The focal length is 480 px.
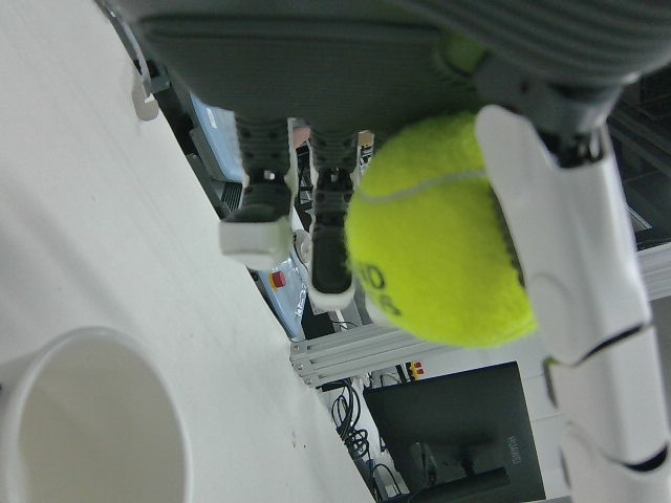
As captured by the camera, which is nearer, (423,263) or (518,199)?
(518,199)

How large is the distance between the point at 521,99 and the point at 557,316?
0.04 metres

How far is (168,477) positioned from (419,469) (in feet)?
3.33

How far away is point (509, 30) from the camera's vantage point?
6.1 centimetres

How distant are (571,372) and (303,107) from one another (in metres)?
0.07

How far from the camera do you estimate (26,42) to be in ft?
1.06

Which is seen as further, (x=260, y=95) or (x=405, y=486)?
(x=405, y=486)

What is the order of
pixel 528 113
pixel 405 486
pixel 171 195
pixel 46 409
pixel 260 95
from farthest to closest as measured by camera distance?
pixel 405 486
pixel 171 195
pixel 46 409
pixel 260 95
pixel 528 113

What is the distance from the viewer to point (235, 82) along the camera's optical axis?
94 mm

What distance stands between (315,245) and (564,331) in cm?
11.7

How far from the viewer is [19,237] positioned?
0.27 metres

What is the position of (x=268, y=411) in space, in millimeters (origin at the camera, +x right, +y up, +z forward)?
(-76, -181, 541)

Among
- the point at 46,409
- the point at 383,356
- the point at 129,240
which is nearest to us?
the point at 46,409

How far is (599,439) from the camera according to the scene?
79 mm

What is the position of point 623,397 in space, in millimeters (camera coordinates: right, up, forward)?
(45, -23, 76)

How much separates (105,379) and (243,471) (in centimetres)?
27.9

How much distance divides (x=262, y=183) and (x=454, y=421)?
99.9 cm

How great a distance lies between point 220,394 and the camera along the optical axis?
1.457 feet

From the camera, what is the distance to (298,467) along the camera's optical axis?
0.57 m

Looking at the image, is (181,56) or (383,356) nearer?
(181,56)

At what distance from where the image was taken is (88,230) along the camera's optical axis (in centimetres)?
33.0

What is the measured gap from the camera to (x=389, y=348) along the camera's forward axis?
0.65 meters

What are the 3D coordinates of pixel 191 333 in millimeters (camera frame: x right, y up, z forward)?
(-128, -74, 425)
